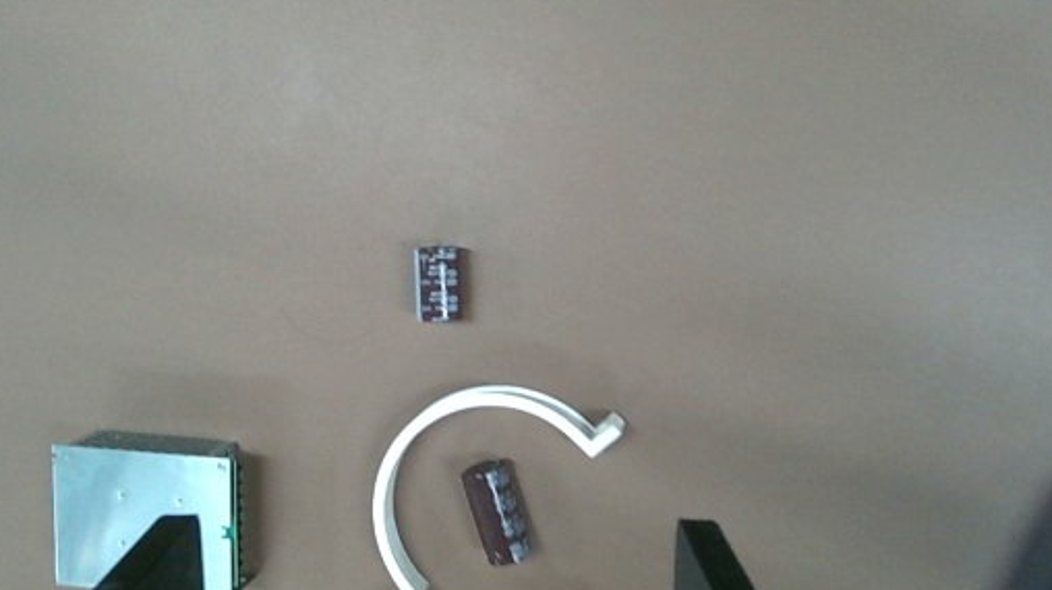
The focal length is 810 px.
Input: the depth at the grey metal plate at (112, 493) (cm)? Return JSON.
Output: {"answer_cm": 53.4}
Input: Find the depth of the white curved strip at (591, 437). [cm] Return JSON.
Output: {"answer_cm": 50.1}
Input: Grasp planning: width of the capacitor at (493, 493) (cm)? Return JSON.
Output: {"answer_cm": 3.3}
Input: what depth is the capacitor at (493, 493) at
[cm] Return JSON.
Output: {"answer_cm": 50.9}
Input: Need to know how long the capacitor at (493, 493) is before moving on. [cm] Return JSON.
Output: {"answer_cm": 6.6}
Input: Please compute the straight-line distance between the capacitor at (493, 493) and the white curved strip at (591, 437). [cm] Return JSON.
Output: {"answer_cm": 7.2}
